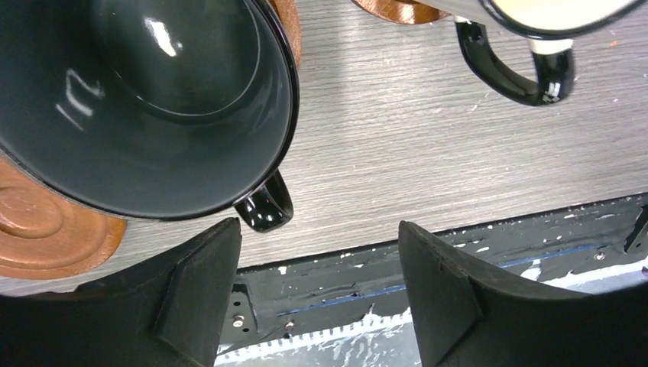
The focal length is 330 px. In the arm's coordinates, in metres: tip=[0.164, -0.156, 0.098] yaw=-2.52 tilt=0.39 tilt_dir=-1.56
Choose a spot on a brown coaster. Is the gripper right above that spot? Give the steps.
Brown coaster: at (59, 238)
Spot straight below the gripper: (291, 145)
Gap right in the picture ≈ -0.156 m
Gap up in the picture ≈ -0.048 m
Picture right, in the arm's axes = (cos(yaw), sin(yaw)) = (cos(-2.52), sin(-2.52)) = (-0.813, -0.582)
Picture up, in the arm's axes = (-sin(yaw), cos(yaw)) = (0.582, -0.813)
Move = gap right × picture right + gap up × picture up = -0.156 × (-0.813, -0.582) + (-0.048) × (0.582, -0.813) = (0.099, 0.130) m
Target = tip + move = (0.164, -0.156) + (0.099, 0.130) = (0.263, -0.026) m
Distance to move = √(0.099² + 0.130²) = 0.163 m
Lined up (within 0.02 m)? 0.163 ≥ 0.02, so no
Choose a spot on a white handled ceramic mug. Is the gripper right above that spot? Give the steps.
White handled ceramic mug: at (547, 21)
Spot straight below the gripper: (291, 145)
Gap right in the picture ≈ 0.065 m
Gap up in the picture ≈ 0.084 m
Picture right, in the arm's axes = (cos(yaw), sin(yaw)) = (cos(-2.52), sin(-2.52)) = (-0.813, -0.582)
Picture up, in the arm's axes = (-sin(yaw), cos(yaw)) = (0.582, -0.813)
Move = gap right × picture right + gap up × picture up = 0.065 × (-0.813, -0.582) + 0.084 × (0.582, -0.813) = (-0.004, -0.106) m
Target = tip + move = (0.164, -0.156) + (-0.004, -0.106) = (0.160, -0.262) m
Distance to move = √((-0.004)² + (-0.106)²) = 0.106 m
Lined up (within 0.02 m)? 0.106 ≥ 0.02, so no
